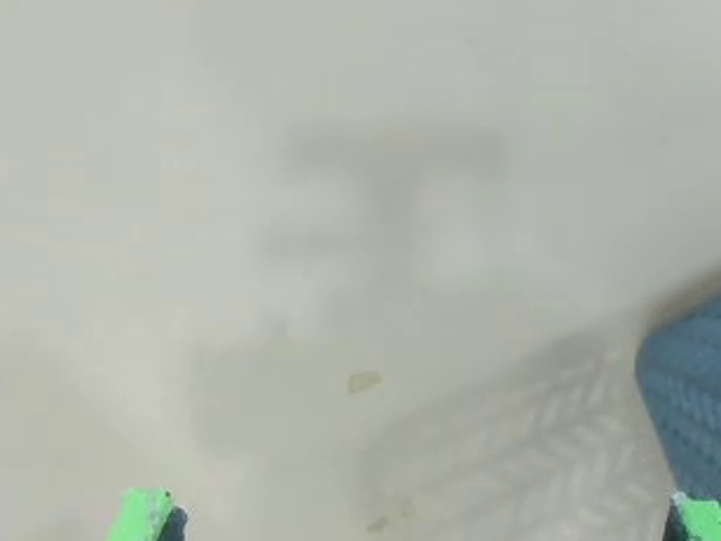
Guess how far point <277, 15> is from the lens. Reply in plain English.
About 31.5 centimetres from the camera.
distance point <609, 471> and point <581, 322>
Reply in plain English.
Around 6.5 centimetres, point to point.
I'd like the distance from the camera to point <361, 408>. Reply in plain English.
That's 32.7 centimetres.
What's the length of the vector from point <277, 15> to point <389, 446>? Reply in plain English.
Best guess: 17.1 centimetres.
Compute the depth of point <389, 446> in camera coordinates. Reply in plain English.
32.8 centimetres, roughly.
How far away from the viewer does point <609, 471> sit? Reply in plain English.
That's 33.2 centimetres.
